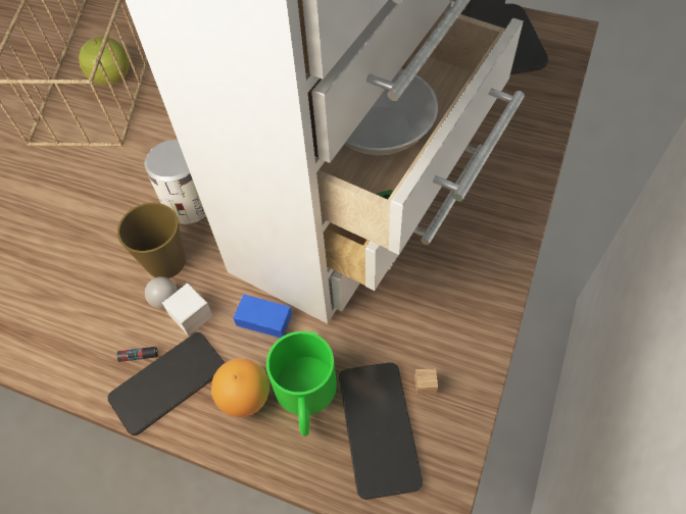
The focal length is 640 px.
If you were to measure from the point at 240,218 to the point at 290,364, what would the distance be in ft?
0.675

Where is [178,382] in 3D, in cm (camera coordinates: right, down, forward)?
(-20.9, 15.9, 80.0)

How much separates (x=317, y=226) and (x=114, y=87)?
0.630 m

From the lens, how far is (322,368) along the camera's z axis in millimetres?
809

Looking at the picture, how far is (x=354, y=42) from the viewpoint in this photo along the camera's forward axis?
54.1 cm

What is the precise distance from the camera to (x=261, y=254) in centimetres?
77.9

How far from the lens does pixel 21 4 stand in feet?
3.280

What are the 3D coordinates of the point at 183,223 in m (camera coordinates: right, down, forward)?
(-0.235, -0.049, 0.932)

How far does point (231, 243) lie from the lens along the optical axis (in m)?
0.803

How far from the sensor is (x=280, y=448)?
76.2cm

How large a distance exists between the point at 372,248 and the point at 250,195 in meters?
0.140

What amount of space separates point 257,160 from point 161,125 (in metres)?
0.504

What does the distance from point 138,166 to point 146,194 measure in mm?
59

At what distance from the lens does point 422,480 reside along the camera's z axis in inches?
28.75

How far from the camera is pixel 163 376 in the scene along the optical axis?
805mm

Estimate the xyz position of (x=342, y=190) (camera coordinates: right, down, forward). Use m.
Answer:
(-0.001, -0.064, 0.610)

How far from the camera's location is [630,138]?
221.5 cm

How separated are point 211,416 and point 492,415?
34.3 cm

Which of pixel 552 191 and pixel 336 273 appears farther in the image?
pixel 552 191
